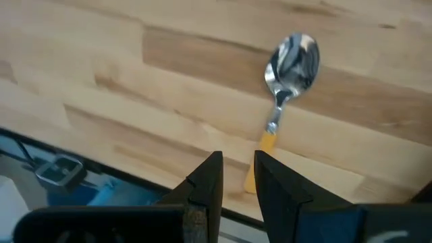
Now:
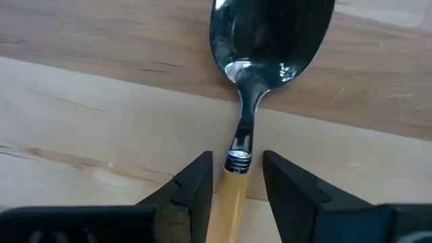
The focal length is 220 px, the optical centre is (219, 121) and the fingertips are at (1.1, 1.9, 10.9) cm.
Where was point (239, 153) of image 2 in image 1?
[272, 123]
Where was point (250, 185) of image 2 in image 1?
[275, 141]
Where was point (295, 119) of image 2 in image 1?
[305, 112]
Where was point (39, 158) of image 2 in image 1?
[178, 115]
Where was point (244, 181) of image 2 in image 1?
[273, 137]
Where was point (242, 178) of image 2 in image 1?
[272, 136]
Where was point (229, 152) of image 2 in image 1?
[267, 123]
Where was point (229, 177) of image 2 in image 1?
[265, 134]
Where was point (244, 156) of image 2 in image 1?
[274, 125]
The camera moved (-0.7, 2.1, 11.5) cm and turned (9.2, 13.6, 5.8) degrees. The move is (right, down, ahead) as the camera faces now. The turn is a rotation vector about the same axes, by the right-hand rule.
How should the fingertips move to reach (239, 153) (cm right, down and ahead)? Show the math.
Match in image 1: (272, 123)
Lens distortion: small
Without the rotation = (272, 123) rotated by (-9.2, -13.6, -5.8) degrees = (221, 156)
Disparity in x = 221 − 239 = -18 px
Pixels from centre = 221 − 219 = 2 px
Depth = (focal length × move right − pixels from centre × move ahead) ÷ disparity = (220 × (-0.7) − 2 × 11.5) ÷ (-18) = (-154 − 23) ÷ (-18) = -177 ÷ (-18) = 9.8 cm
Right of the camera = (x − centre x) × depth ÷ focal length = (239 − 219) × 9.8 ÷ 220 = 0.9 cm
Down from the camera = (y − centre y) × depth ÷ focal length = (153 − 121) × 9.8 ÷ 220 = 1.4 cm
From the fingertips = (right, down, depth) − fingertips = (0.9, 1.4, 9.8) − (1.1, 1.9, 10.9) = (-0.2, -0.5, -1.1) cm
Between the fingers? yes
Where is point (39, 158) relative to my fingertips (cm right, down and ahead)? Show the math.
Match in image 1: (178, 115)
Lens distortion: small
Without the rotation = (178, 115) rotated by (-9.2, -13.6, -5.8) degrees = (121, 159)
Disparity in x = 121 − 39 = 82 px
Pixels from centre = 121 − 219 = -98 px
Depth = (focal length × move right − pixels from centre × move ahead) ÷ disparity = (220 × (-0.7) − (-98) × 11.5) ÷ 82 = (-154 − (-1127)) ÷ 82 = 973 ÷ 82 = 11.9 cm
Right of the camera ≈ -9.9 cm
Down from the camera ≈ 2.0 cm
From the fingertips = (right, down, depth) − fingertips = (-9.9, 2.0, 11.9) − (1.1, 1.9, 10.9) = (-11.0, 0.1, 1.0) cm
Between the fingers? no
